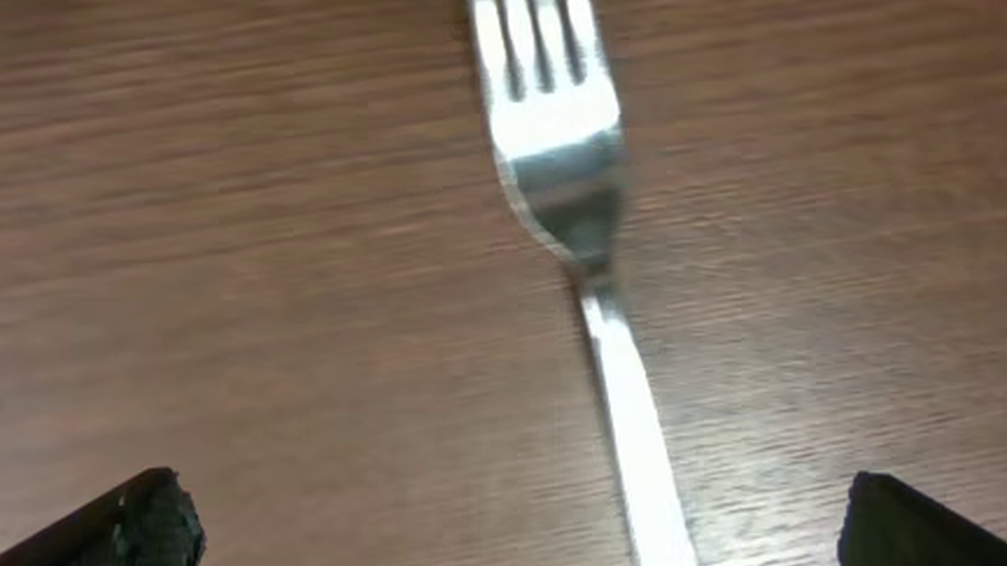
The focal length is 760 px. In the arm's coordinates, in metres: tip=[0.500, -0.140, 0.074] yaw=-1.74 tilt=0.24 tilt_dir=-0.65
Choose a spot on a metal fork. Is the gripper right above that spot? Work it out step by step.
Metal fork: pixel (541, 57)
Going straight down, the gripper lands at: (472, 305)
Offset right in the picture ≈ 0.015 m
Offset up in the picture ≈ 0.056 m
Picture right, in the arm's axes = (cos(yaw), sin(yaw)) = (cos(-1.74), sin(-1.74)) = (-0.168, -0.986)
Picture up, in the arm's axes = (-sin(yaw), cos(yaw)) = (0.986, -0.168)
Move = offset right * picture right + offset up * picture up = 0.015 * (-0.168, -0.986) + 0.056 * (0.986, -0.168) = (0.053, -0.024) m
New position = tip + move = (0.500, -0.140) + (0.053, -0.024) = (0.553, -0.164) m
Distance to move = sqrt(0.053^2 + (-0.024)^2) = 0.058 m
Lined up (within 0.02 m)? 0.058 >= 0.02, so no
